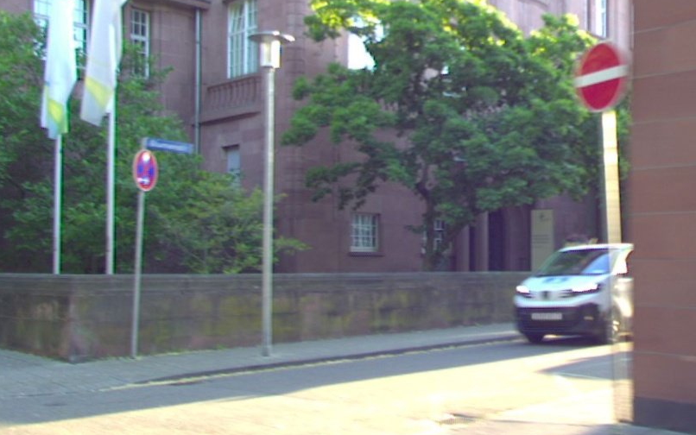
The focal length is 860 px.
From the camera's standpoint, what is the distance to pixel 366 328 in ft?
55.1

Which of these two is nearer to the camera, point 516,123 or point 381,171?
point 516,123

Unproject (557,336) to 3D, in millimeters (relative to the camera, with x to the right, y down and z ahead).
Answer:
(3917, 2159, 15661)

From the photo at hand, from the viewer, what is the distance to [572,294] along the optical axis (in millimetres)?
15368

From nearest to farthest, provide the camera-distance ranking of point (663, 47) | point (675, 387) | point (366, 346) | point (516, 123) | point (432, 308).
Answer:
point (663, 47), point (675, 387), point (366, 346), point (432, 308), point (516, 123)

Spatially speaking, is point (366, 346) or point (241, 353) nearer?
point (241, 353)

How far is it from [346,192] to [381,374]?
12.2 metres

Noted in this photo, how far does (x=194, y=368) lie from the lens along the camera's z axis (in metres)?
12.5

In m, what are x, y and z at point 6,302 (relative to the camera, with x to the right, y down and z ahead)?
(-5.33, 1.33, 14.69)

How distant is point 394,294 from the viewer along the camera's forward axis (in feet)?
57.0

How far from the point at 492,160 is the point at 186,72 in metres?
12.6

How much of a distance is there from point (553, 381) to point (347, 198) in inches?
527

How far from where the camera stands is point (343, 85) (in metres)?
21.4

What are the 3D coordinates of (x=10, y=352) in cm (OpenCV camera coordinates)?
(-518, 207, 1441)

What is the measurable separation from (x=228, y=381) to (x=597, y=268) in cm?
885

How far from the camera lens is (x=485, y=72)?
20977 mm

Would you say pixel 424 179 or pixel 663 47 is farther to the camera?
pixel 424 179

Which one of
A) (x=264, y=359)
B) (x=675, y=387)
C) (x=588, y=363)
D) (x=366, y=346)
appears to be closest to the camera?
(x=675, y=387)

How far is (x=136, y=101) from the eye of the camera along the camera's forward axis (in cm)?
2143

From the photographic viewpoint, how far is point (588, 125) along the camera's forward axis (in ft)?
71.3

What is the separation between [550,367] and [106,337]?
6.54 m

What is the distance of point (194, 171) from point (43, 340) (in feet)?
31.3

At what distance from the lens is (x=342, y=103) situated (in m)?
21.2
